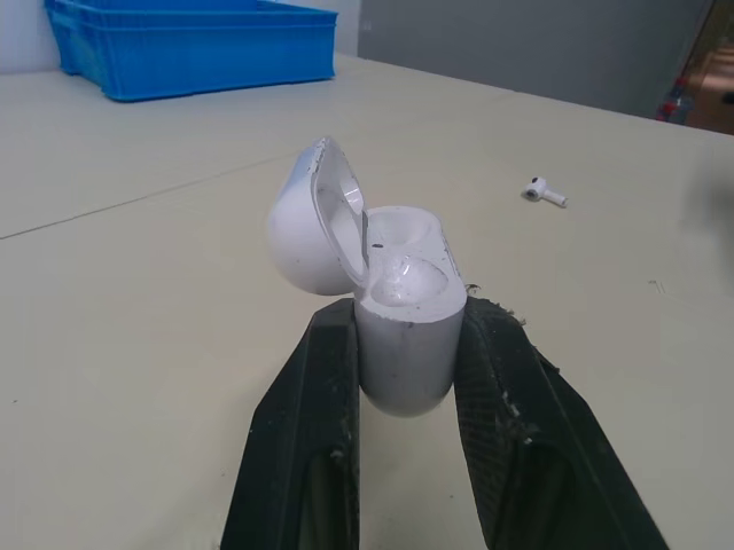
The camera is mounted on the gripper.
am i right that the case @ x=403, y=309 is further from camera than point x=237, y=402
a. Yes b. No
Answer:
b.
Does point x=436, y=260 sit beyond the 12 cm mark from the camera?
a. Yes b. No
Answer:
b.
